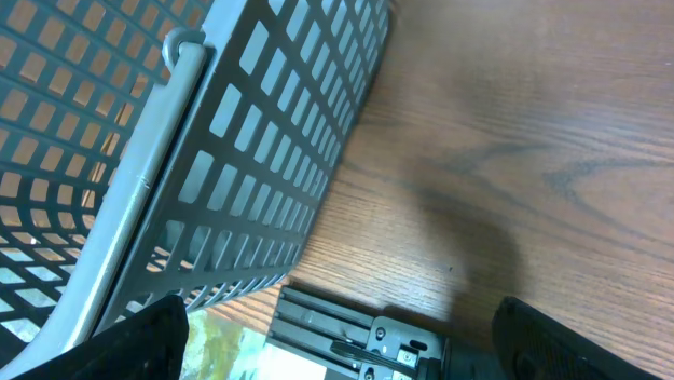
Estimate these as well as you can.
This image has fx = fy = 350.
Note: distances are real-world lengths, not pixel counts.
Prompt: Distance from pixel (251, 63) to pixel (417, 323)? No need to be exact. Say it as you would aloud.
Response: Eleven inches

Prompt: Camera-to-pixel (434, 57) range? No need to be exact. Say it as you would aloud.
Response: Sixteen inches

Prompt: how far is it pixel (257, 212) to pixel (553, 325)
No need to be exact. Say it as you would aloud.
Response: Seven inches

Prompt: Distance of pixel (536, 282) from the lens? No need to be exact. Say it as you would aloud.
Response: Thirteen inches

